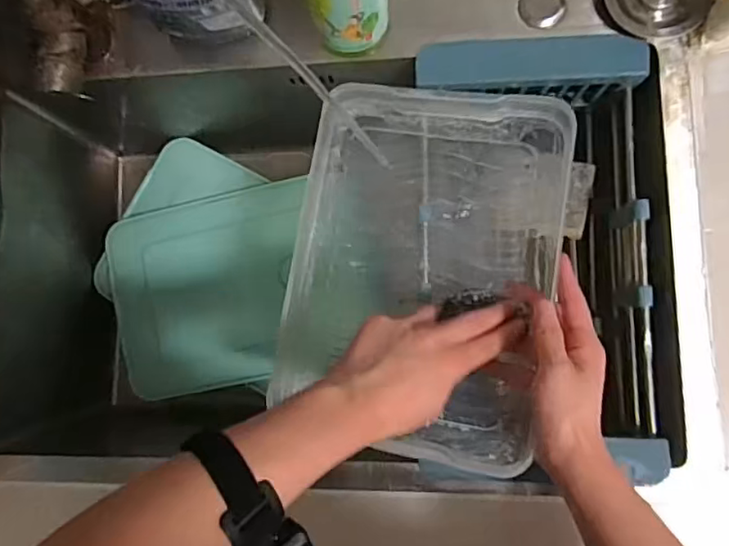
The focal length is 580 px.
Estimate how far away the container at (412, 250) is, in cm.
51.8
